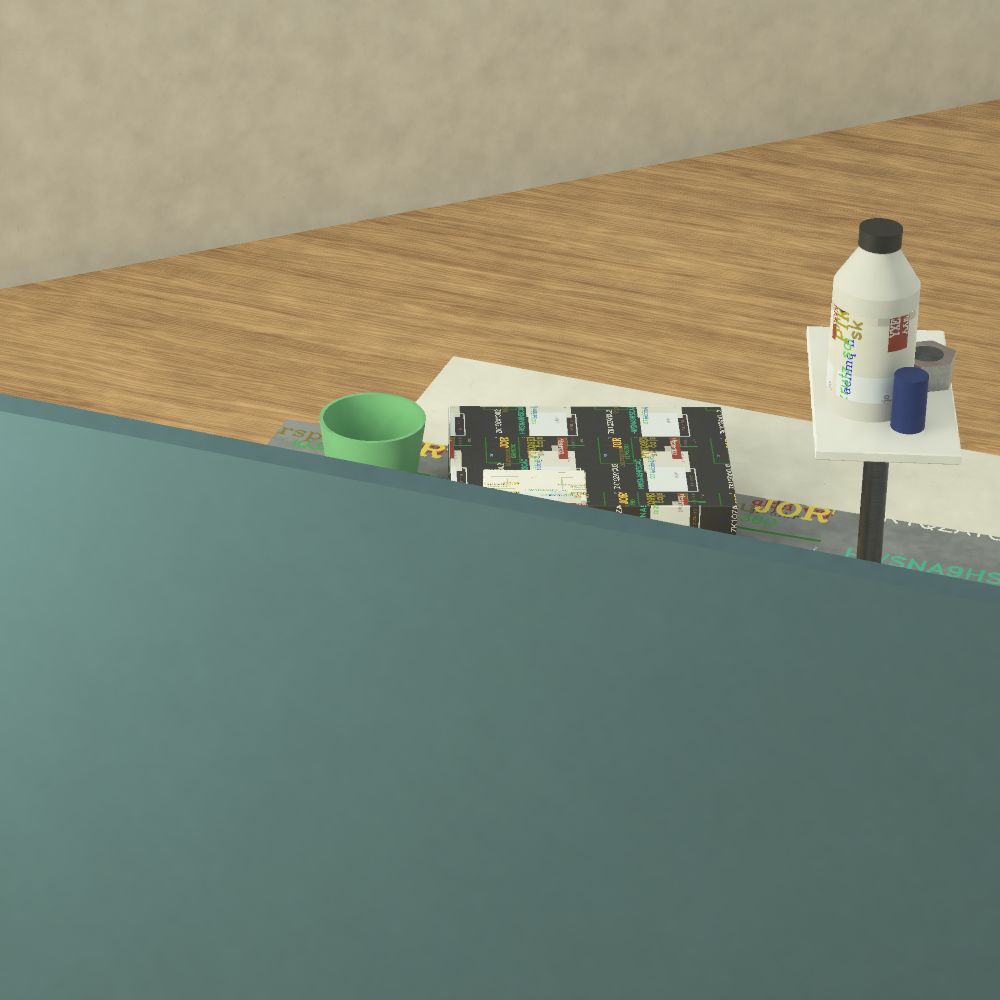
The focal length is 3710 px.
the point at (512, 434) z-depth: 9.6 feet.
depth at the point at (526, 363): 16.8 feet.
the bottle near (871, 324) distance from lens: 8.4 feet.
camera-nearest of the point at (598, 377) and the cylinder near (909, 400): The cylinder near (909, 400).
